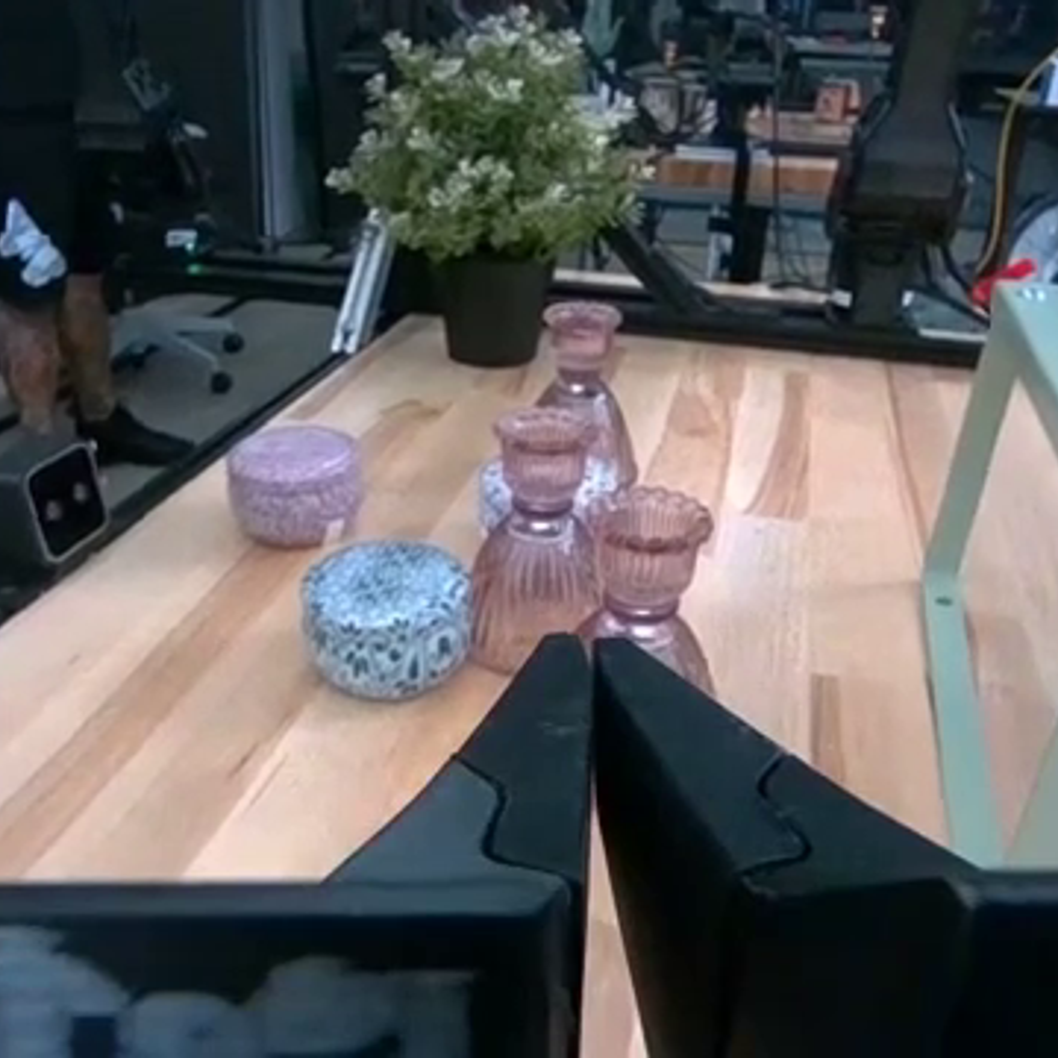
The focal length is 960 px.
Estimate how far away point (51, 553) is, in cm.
41.3
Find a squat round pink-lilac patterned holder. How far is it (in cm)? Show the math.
Pixel: (295, 465)
Edge pixels: (230, 487), (362, 487)
Span in the image = 362 - 230 = 132 px
Real span ≈ 6.0 cm
Depth = focal length * real span / span in the image = 960 * 6.0 / 132 = 43.6 cm
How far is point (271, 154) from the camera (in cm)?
356.2
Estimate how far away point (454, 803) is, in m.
0.068
